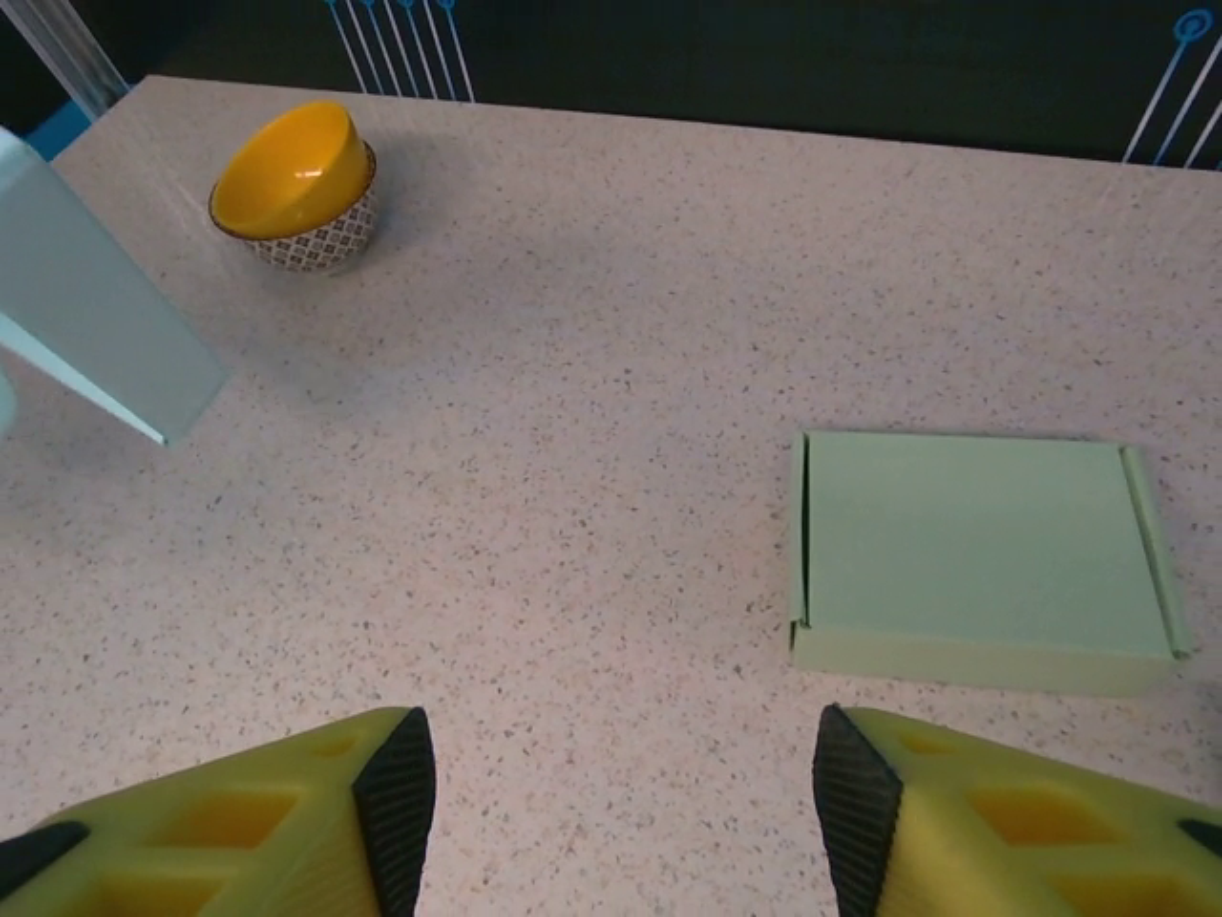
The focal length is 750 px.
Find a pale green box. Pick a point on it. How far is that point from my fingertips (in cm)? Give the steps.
Where the fingertips would meet: pixel (624, 744), depth ≈ 9.3 cm
Pale green box: pixel (986, 562), depth ≈ 31.9 cm
Ahead = object depth - fingertip depth = 31.9 - 9.3 = 22.6 cm
Right of the fingertips ≈ 15.9 cm
Down from the fingertips ≈ 0.7 cm
Straight-line distance = √(ahead² + right² + down²) = √(22.6² + 15.9² + 0.7²) = 27.6 cm
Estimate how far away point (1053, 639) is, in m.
0.298
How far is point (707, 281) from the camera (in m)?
0.488
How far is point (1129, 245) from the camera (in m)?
0.459
